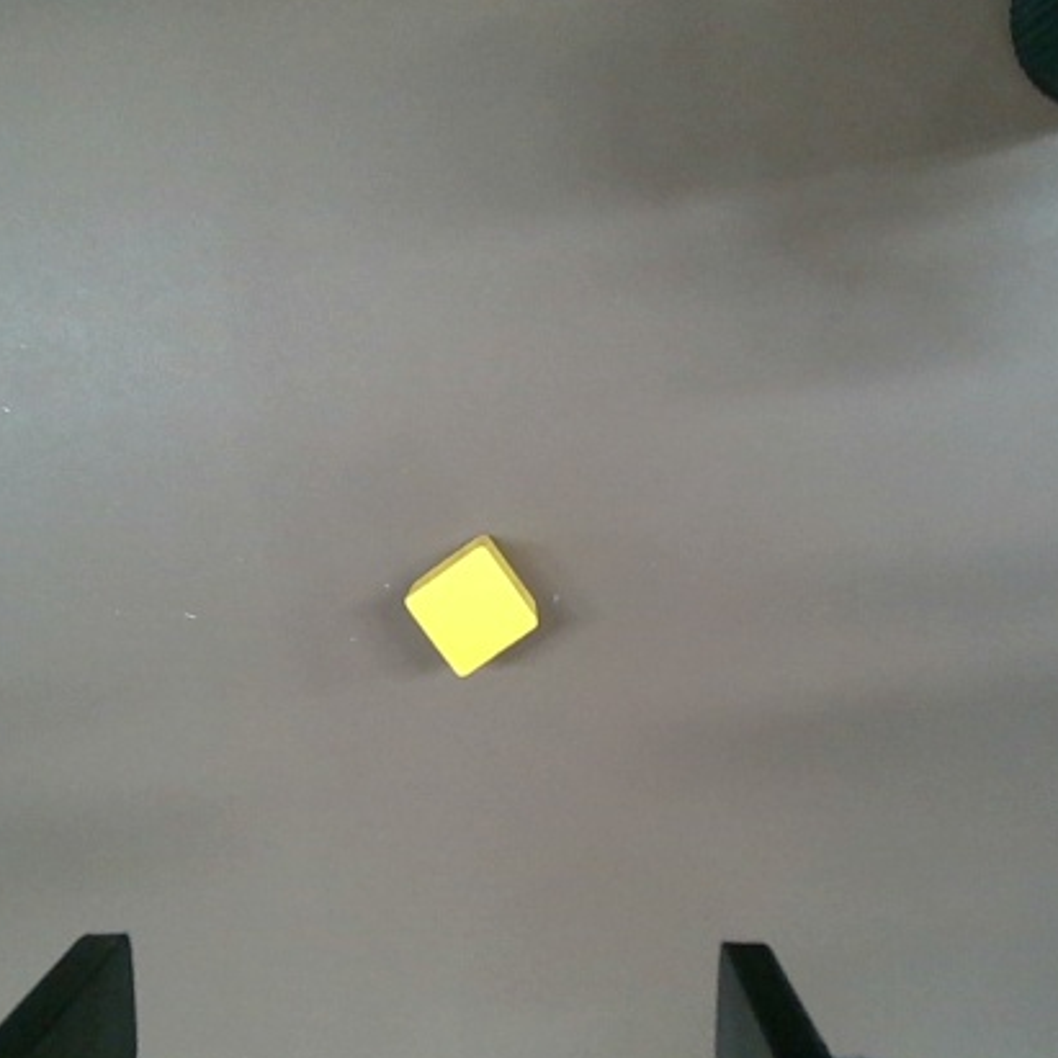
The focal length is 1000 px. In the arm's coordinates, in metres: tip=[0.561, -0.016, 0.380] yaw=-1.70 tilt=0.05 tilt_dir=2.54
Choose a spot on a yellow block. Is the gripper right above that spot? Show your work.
Yellow block: pixel (474, 611)
Going straight down, the gripper lands at: (487, 617)
Gap right in the image ≈ -0.006 m
Gap up in the image ≈ 0.003 m
Image right, in the arm's axes = (cos(yaw), sin(yaw)) = (cos(-1.70), sin(-1.70)) = (-0.129, -0.992)
Image up, in the arm's axes = (-sin(yaw), cos(yaw)) = (0.992, -0.129)
Move = gap right × image right + gap up × image up = -0.006 × (-0.129, -0.992) + 0.003 × (0.992, -0.129) = (0.004, 0.006) m
Target = tip + move = (0.561, -0.016) + (0.004, 0.006) = (0.565, -0.010) m
Length of the move = √(0.004² + 0.006²) = 0.007 m
Lined up (within 0.02 m)? 0.007 < 0.02, so yes
